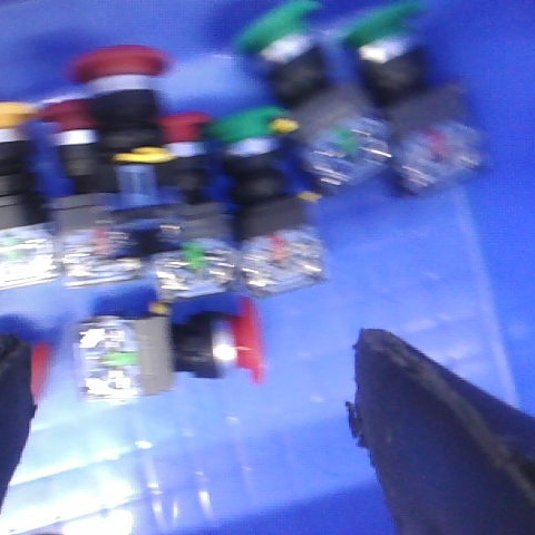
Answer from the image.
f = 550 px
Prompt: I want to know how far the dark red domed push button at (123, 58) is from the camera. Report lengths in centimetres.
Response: approx. 20.2 cm

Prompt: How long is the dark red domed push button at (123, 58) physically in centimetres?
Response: approx. 3.6 cm

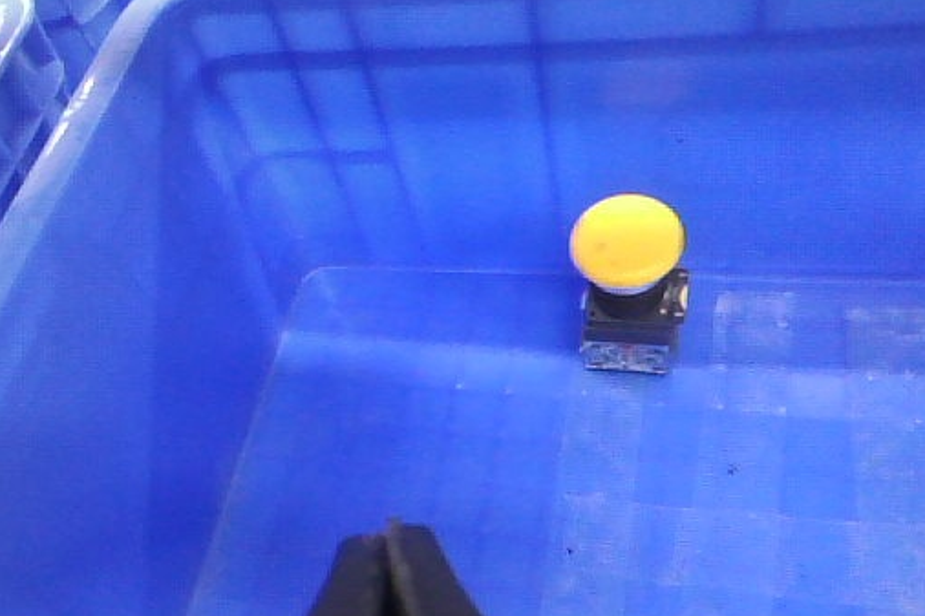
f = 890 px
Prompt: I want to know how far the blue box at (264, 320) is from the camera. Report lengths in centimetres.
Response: approx. 39.7 cm

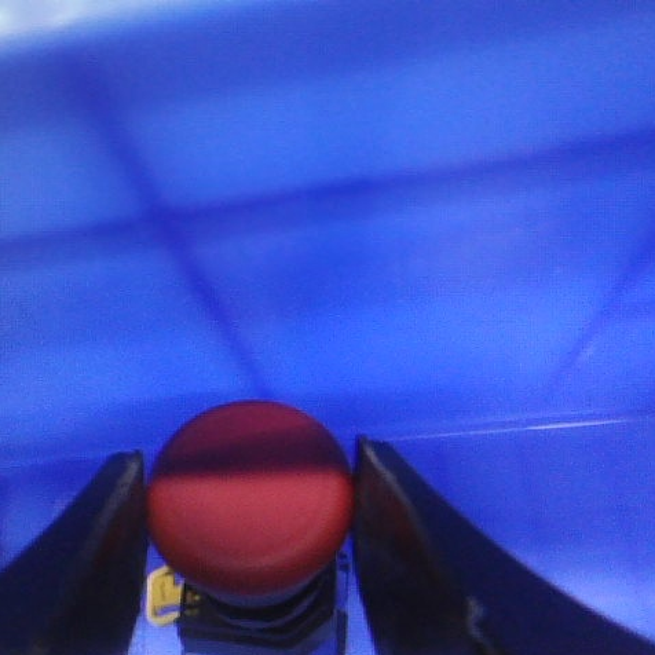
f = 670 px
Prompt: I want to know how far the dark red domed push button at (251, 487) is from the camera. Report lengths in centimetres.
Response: approx. 9.9 cm

